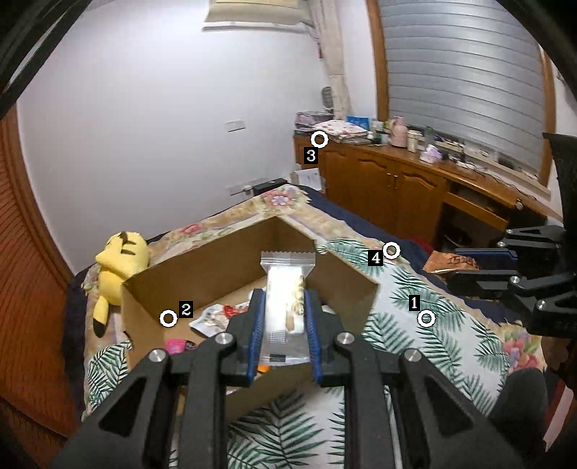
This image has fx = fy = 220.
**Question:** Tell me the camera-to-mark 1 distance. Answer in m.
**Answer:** 0.327

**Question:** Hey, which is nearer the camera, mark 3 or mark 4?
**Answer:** mark 4

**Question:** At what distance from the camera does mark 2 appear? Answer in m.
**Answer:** 0.356

